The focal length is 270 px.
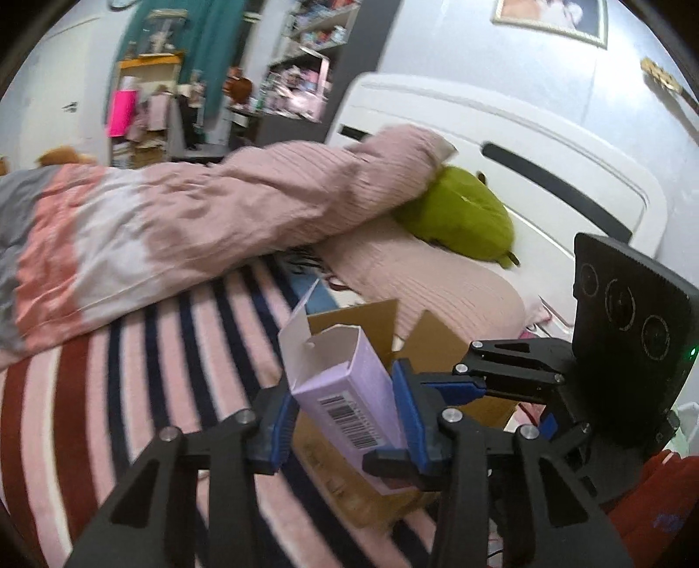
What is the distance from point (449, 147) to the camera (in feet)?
1.97

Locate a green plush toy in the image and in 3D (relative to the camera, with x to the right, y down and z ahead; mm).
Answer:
[463, 219], at (277, -184, 586)

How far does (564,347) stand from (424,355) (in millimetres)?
174

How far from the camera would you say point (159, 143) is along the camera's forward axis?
1.64 metres

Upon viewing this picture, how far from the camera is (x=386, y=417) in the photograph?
0.10m

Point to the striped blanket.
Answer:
(88,393)

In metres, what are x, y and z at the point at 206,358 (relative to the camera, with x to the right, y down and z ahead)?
(-0.210, 0.093, 0.348)

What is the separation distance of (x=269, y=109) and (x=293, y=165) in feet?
3.86

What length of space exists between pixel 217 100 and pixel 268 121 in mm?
1435

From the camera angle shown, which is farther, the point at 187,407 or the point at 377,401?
the point at 187,407

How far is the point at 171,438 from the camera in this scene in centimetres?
6.3

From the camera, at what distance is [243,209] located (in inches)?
16.76

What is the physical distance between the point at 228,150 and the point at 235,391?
1.89 m

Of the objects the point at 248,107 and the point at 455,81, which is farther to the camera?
the point at 248,107

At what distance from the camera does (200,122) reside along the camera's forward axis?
70.47 inches

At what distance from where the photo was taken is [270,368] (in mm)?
371

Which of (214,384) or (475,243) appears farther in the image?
(475,243)

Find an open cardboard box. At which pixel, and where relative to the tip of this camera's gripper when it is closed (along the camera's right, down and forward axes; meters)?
(441, 341), offset (0.101, 0.015, 0.145)

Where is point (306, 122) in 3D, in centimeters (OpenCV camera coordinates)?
(-21.8, -90.0, 117.8)

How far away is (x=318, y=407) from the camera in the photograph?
9.0 cm

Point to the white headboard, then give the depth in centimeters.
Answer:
(546, 166), 53.1 centimeters
